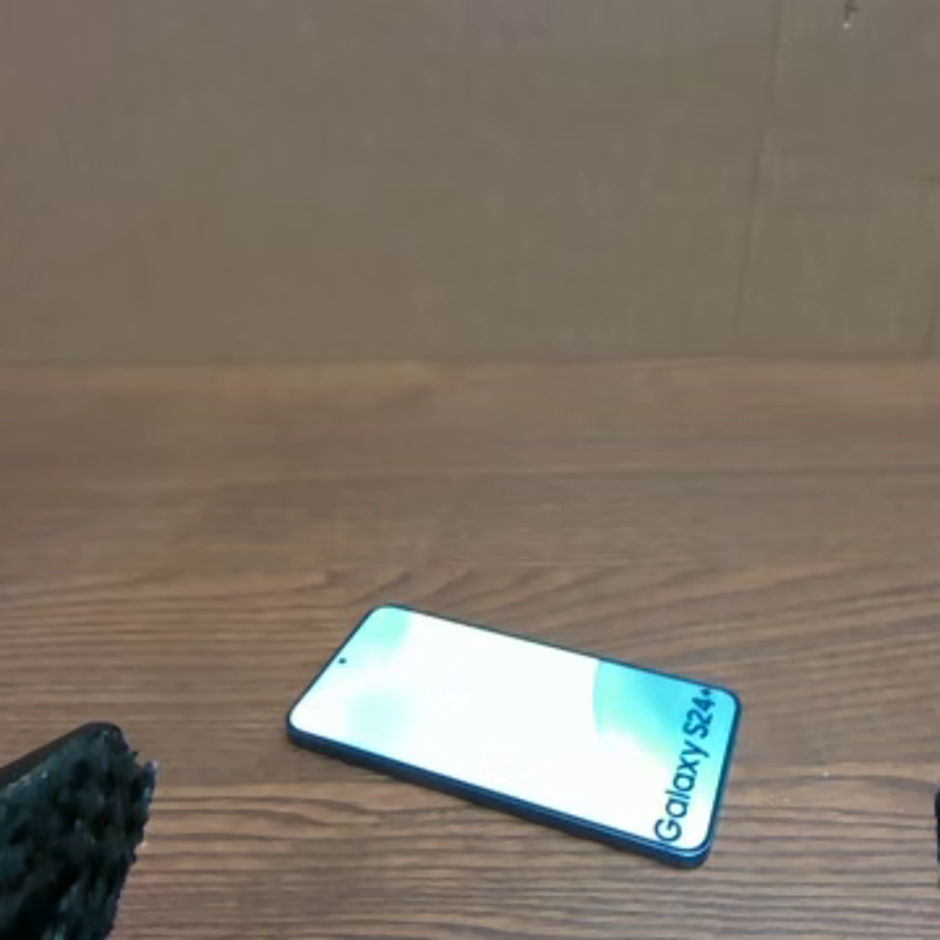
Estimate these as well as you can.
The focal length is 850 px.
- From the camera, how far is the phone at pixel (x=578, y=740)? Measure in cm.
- Measured from the camera, the phone at pixel (x=578, y=740) is 30.3 centimetres away.
